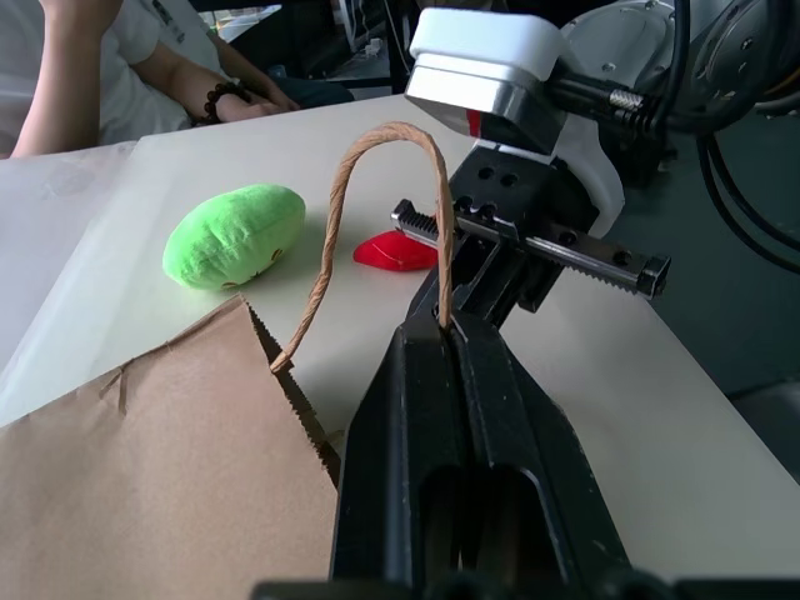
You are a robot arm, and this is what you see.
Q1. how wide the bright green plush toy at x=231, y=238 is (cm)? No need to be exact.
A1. Best guess: 5cm.

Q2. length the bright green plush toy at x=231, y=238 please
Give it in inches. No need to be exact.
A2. It's about 4in long.

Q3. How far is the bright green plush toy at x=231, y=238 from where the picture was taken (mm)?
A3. Roughly 278mm from the viewpoint.

